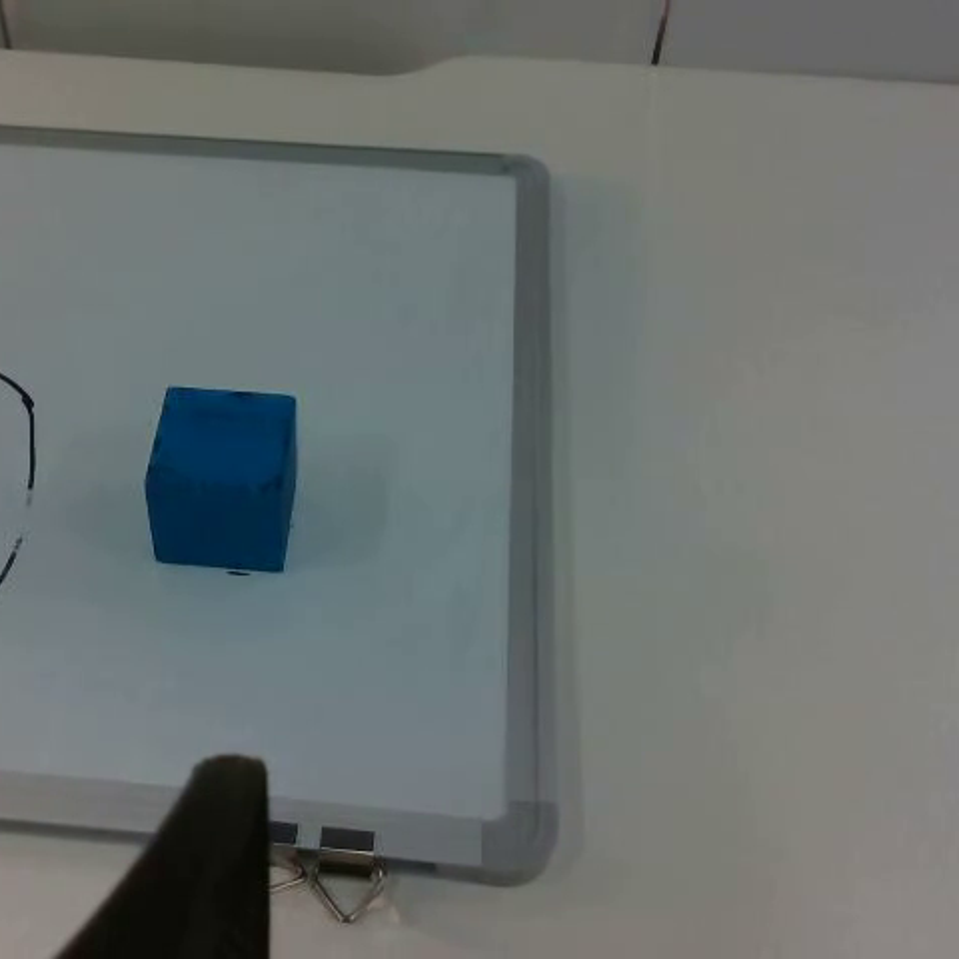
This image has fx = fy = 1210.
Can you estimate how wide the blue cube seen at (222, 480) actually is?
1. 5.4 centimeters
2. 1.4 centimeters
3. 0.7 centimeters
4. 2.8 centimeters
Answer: 1. 5.4 centimeters
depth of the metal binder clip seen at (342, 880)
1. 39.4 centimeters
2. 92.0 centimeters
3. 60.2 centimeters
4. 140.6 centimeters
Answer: 1. 39.4 centimeters
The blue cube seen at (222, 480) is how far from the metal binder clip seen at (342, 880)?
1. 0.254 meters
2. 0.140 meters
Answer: 2. 0.140 meters
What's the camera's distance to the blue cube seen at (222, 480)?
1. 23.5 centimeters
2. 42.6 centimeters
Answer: 2. 42.6 centimeters
